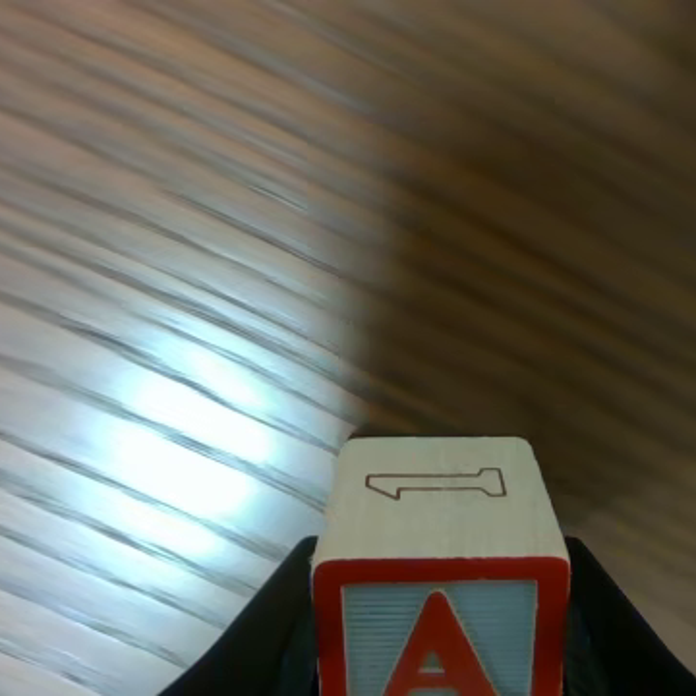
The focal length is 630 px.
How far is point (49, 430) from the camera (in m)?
0.100
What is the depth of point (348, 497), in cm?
8.6
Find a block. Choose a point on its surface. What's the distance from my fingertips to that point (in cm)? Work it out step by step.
Where the fingertips would meet: pixel (429, 570), depth ≈ 9.5 cm
Block: pixel (441, 553), depth ≈ 7.5 cm
Ahead = object depth - fingertip depth = 7.5 - 9.5 = -2.0 cm
Right of the fingertips ≈ 0.2 cm
Down from the fingertips ≈ -0.9 cm
Distance = √(ahead² + right² + down²) = √((-2.0)² + 0.2² + (-0.9)²) = 2.2 cm
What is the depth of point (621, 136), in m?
0.087
